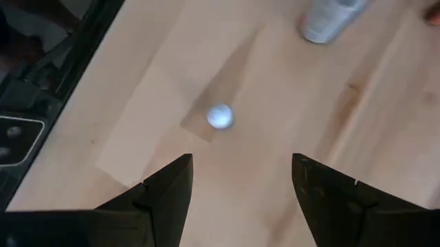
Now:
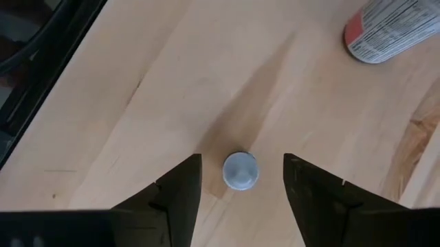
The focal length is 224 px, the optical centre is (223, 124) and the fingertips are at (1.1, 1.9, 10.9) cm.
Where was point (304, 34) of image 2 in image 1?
[268, 25]
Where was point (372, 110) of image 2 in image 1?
[318, 78]
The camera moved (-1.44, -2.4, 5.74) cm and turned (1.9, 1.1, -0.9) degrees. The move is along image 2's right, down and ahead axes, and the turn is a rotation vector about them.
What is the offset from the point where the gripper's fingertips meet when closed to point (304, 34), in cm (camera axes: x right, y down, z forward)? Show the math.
Match in image 1: (268, 25)
Lens distortion: small
Corrected for the turn = (268, 25) rotated by (-1.9, -1.1, 0.9) degrees = (264, 35)
Shift in x = 264 - 304 = -40 px
Pixels from centre = 264 - 223 = 41 px
Depth = (focal length * move right - pixels from centre * move ahead) / shift = (224 * (-1.44) - 41 * 5.74) / (-40) = (-322.56 - 235.34) / (-40) = -557.9 / (-40) = 13.9 cm
Right of the camera = (x - centre x) * depth / focal length = (304 - 223) * 13.9 / 224 = 5.0 cm
Down from the camera = (y - centre y) * depth / focal length = (34 - 124) * 13.9 / 224 = -5.6 cm
From the fingertips = (right, down, depth) - fingertips = (5.0, -5.6, 13.9) - (1.1, 1.9, 10.9) = (3.9, -7.5, 3.0) cm
Between the fingers? no
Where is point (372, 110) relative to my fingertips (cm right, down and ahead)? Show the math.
Match in image 1: (318, 78)
Lens distortion: small
Corrected for the turn = (318, 78) rotated by (-1.9, -1.1, 0.9) degrees = (313, 87)
Shift in x = 313 - 372 = -59 px
Pixels from centre = 313 - 223 = 90 px
Depth = (focal length * move right - pixels from centre * move ahead) / shift = (224 * (-1.44) - 90 * 5.74) / (-59) = (-322.56 - 516.6) / (-59) = -839.16 / (-59) = 14.2 cm
Right of the camera ~ 9.6 cm
Down from the camera ~ -0.9 cm
From the fingertips = (right, down, depth) - fingertips = (9.6, -0.9, 14.2) - (1.1, 1.9, 10.9) = (8.5, -2.8, 3.3) cm
Between the fingers? no
